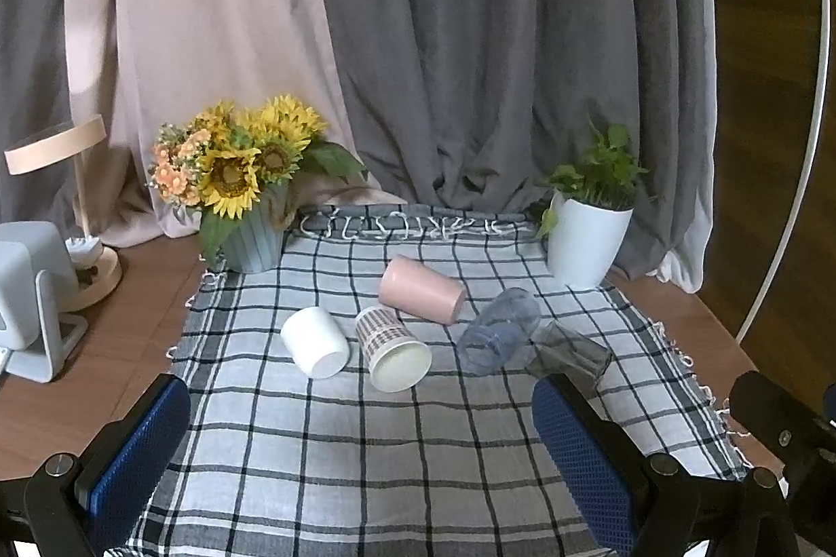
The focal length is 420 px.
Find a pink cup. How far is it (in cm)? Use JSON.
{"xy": [412, 289], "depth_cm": 56.0}
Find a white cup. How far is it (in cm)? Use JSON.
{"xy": [318, 347], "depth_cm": 45.9}
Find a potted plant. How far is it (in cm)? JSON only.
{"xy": [590, 212], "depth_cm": 55.9}
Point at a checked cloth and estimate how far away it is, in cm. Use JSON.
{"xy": [340, 494], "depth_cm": 35.3}
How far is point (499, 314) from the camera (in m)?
0.489
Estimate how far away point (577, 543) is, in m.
0.285
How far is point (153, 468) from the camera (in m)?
0.080
